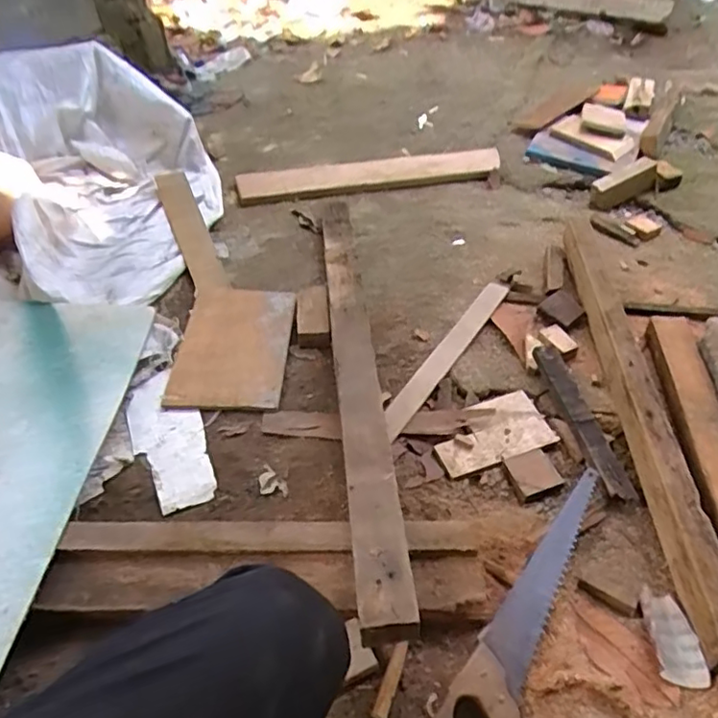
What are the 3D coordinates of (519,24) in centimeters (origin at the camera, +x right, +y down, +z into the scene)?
(66.1, -137.6, 253.6)

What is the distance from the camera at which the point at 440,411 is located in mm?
928

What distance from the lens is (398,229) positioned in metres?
1.313

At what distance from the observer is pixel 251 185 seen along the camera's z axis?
138.2 centimetres

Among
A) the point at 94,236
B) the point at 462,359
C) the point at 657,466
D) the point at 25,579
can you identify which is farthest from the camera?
the point at 94,236

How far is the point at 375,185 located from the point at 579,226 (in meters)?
0.480

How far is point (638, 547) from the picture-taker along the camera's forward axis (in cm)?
78.0

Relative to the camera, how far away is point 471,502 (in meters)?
0.833

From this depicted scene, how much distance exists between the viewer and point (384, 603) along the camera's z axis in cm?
62.2

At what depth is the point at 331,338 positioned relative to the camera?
99.7cm

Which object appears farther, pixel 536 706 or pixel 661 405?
pixel 661 405

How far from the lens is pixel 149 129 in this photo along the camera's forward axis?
1331 millimetres

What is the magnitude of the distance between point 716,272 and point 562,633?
0.868 meters

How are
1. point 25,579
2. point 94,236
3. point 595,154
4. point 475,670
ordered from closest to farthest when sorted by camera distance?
point 475,670
point 25,579
point 94,236
point 595,154

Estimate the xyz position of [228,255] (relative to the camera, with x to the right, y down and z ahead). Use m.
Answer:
(-0.253, -0.201, 1.200)

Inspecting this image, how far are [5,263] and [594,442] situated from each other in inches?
40.29

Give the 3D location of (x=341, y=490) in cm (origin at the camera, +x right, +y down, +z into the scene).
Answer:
(-2.4, 17.8, 82.9)

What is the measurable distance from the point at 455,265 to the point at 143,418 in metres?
0.651

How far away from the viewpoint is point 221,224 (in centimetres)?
128.2

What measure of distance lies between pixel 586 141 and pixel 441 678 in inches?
54.55

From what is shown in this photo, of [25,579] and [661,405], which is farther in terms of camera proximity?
[661,405]

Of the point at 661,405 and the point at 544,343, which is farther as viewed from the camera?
the point at 544,343

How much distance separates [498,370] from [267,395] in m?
0.371
